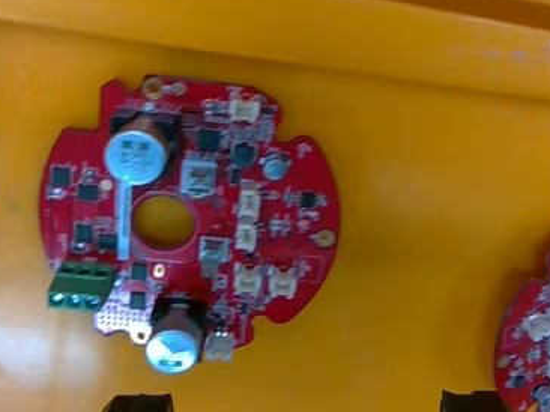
**Width of the green connector at (71, 286) greater than 3 cm?
1. No 2. Yes**
1

**Checking: how far is the circuit board at (266, 226) from the green connector at (71, 286)?
1. 6 cm 2. 18 cm 3. 10 cm**
1

